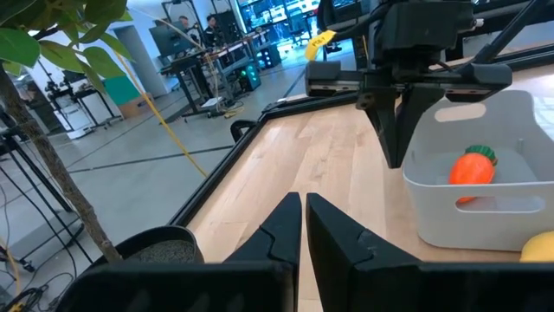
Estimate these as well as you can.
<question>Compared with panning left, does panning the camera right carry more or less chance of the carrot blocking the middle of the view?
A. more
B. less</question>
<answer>A</answer>
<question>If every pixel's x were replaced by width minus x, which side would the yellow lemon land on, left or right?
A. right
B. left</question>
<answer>B</answer>
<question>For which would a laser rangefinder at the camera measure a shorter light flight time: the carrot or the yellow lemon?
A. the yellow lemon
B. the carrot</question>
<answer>A</answer>
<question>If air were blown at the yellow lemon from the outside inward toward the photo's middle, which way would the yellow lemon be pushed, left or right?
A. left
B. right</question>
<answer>A</answer>
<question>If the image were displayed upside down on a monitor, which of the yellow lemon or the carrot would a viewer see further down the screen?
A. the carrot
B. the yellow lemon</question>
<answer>A</answer>
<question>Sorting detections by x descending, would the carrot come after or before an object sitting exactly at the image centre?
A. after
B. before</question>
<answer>B</answer>
